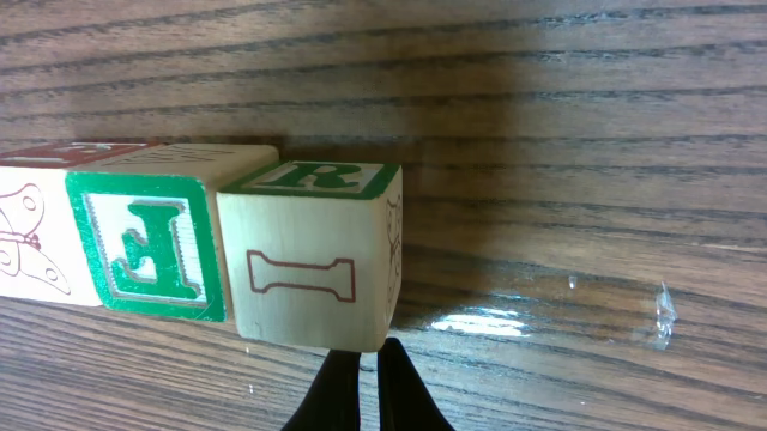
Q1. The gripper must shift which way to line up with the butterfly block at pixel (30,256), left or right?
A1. It's left for the butterfly block at pixel (30,256).

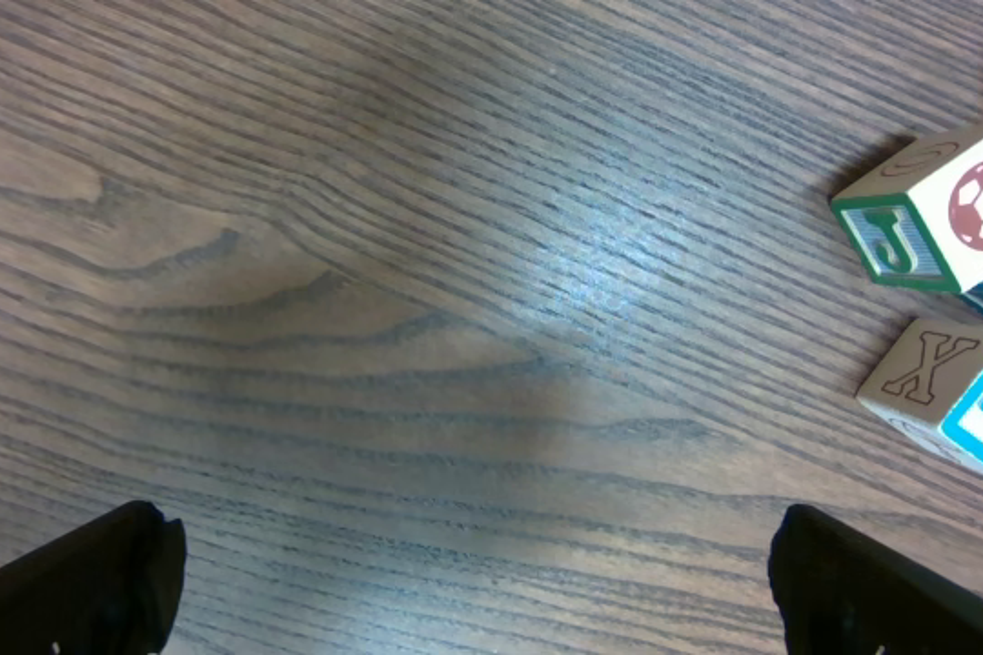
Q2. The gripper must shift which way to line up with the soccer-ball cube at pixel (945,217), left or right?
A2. It's right for the soccer-ball cube at pixel (945,217).

